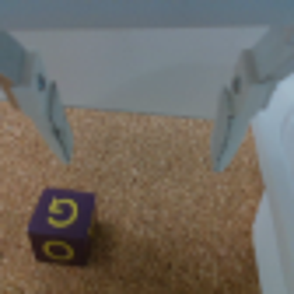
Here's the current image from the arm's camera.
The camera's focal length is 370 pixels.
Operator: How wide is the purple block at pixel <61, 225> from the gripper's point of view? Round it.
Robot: 3 centimetres.
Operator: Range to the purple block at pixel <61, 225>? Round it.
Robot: 22 centimetres.
